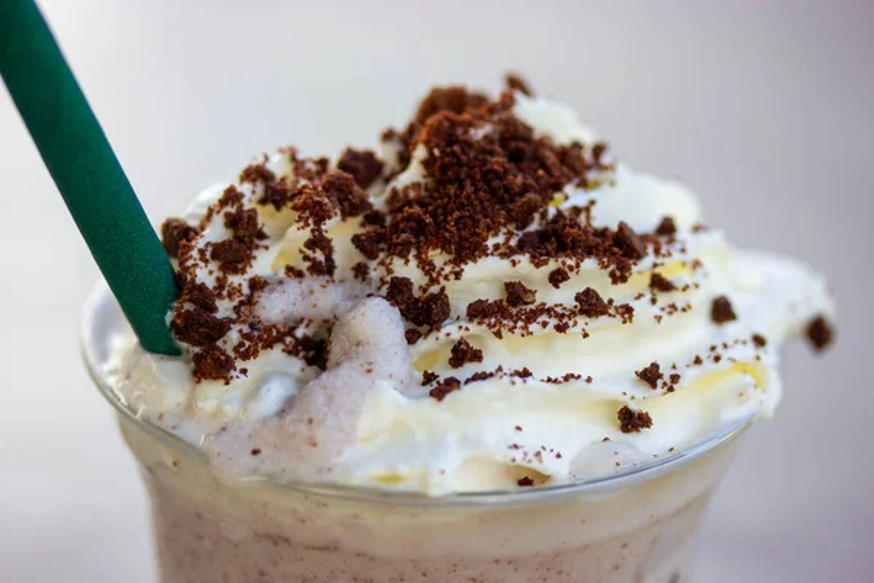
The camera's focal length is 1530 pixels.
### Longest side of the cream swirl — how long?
98 mm.

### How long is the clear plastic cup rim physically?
89 mm.

